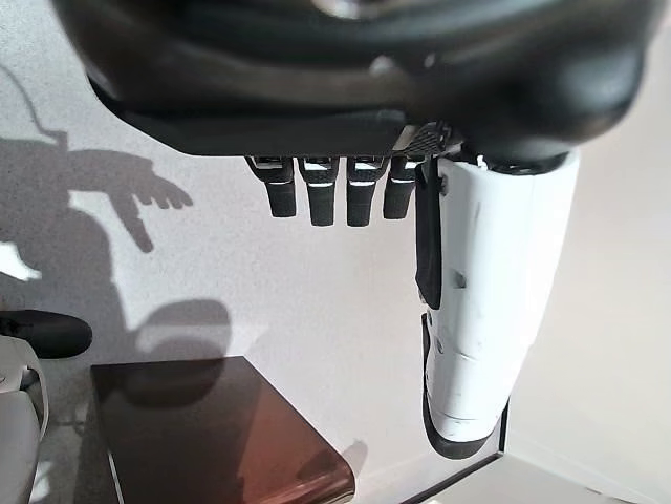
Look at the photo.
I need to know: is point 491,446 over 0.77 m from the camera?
yes
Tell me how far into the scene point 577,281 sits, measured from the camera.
about 1.4 m
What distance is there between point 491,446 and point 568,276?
about 0.9 m
